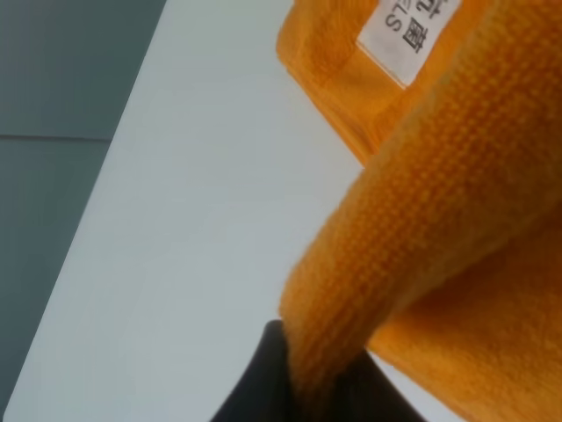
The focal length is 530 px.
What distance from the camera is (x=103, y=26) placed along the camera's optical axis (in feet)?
1.382

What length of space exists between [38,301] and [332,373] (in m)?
0.585

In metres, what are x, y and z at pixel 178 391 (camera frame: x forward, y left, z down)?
(0.333, 0.063, 0.113)

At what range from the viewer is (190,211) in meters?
0.311

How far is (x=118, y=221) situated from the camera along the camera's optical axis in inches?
13.98

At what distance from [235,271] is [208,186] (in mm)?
50

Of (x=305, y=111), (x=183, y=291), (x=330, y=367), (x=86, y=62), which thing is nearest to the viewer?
(x=330, y=367)

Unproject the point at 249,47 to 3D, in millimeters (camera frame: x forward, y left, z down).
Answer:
(273, 15, -82)

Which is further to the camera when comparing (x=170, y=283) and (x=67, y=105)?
(x=67, y=105)

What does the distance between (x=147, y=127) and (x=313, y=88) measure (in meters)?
0.148

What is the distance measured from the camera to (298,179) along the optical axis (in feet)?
0.860

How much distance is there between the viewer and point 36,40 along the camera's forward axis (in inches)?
15.61

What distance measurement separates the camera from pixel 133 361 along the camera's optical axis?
35.9 centimetres

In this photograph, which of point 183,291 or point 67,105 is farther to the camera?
point 67,105

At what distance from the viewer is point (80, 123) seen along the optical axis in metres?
0.472

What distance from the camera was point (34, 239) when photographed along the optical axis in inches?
20.88

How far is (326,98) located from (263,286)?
0.113m
